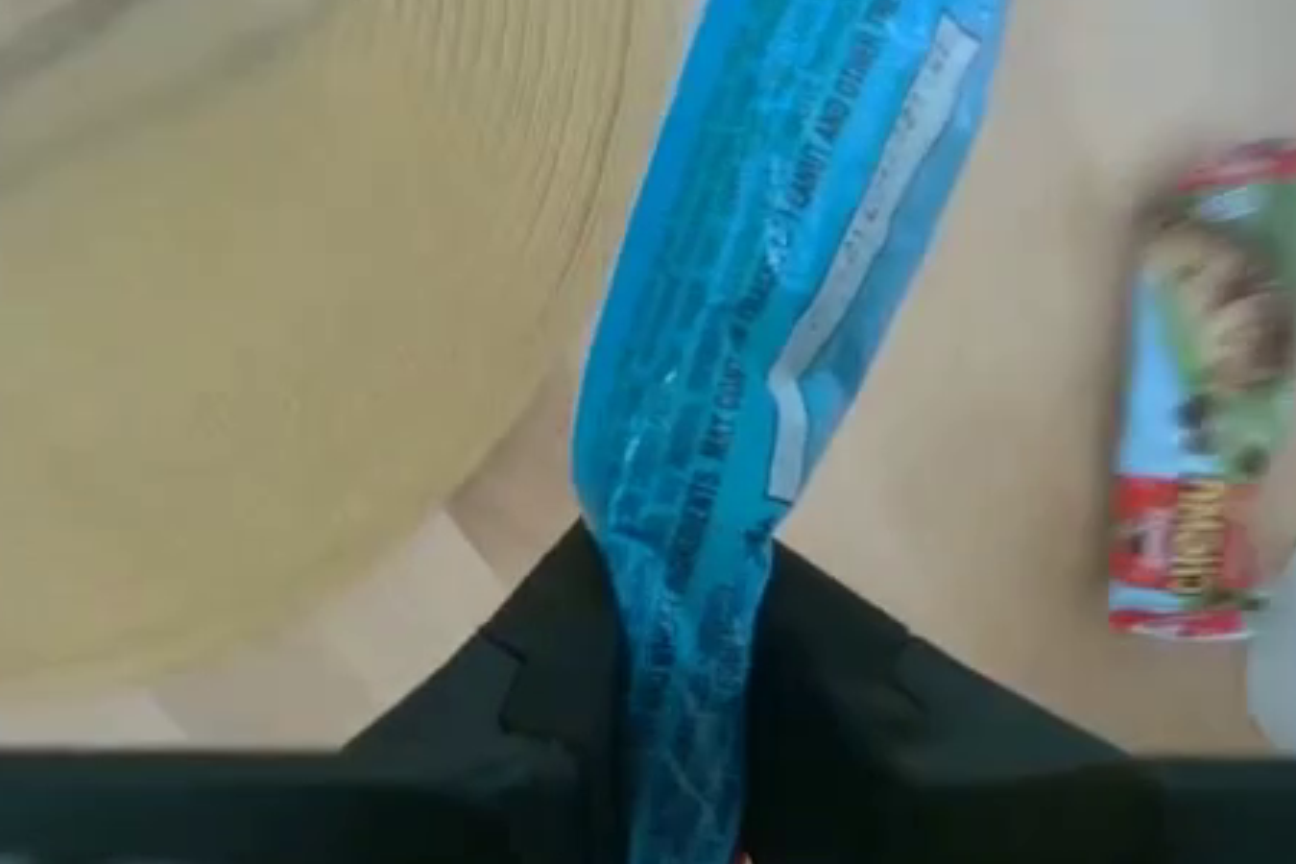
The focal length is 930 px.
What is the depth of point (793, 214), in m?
0.075
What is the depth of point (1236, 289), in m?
0.222
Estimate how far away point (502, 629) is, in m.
0.072
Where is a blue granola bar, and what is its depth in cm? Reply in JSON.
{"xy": [787, 231], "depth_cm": 7.5}
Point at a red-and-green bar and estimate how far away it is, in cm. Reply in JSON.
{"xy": [1205, 390], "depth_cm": 22.5}
